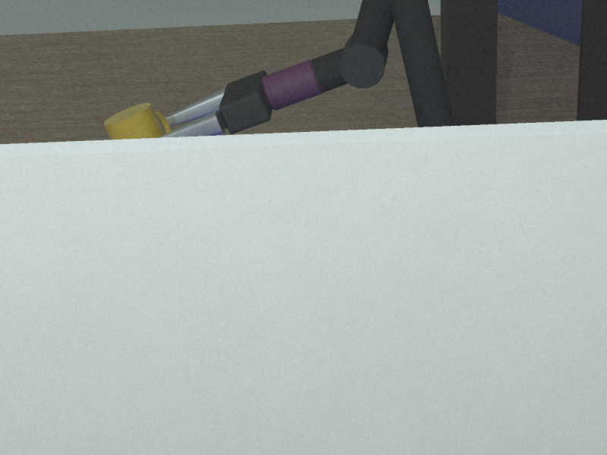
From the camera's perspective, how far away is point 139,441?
756 mm

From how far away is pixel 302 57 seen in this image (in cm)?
523.6

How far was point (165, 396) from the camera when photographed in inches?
29.15

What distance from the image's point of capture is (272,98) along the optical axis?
1620 mm

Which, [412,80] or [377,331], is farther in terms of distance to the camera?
[412,80]

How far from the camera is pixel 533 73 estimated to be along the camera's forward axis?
15.899 feet

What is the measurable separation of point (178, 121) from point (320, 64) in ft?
0.805

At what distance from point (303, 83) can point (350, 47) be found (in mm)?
84

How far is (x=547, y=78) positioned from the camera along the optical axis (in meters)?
4.775

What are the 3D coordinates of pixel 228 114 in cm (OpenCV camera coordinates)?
(-10.3, -15.5, 159.0)

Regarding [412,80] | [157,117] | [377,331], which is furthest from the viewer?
[157,117]

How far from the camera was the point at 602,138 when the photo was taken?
25.70 inches

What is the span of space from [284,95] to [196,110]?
16.1 centimetres

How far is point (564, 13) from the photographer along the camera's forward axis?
5192 mm

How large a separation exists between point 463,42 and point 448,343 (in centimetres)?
274.2

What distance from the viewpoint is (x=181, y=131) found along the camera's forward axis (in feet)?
5.249

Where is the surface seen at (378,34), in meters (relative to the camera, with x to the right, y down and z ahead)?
(0.102, -0.261, 1.568)

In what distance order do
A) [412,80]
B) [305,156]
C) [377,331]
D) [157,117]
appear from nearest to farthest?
[305,156] < [377,331] < [412,80] < [157,117]

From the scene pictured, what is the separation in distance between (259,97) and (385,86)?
3278 mm

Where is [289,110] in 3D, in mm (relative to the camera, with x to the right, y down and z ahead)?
(-56, -466, 4608)

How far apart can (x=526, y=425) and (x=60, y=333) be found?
0.987 ft

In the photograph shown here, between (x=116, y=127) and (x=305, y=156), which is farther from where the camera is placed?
(x=116, y=127)
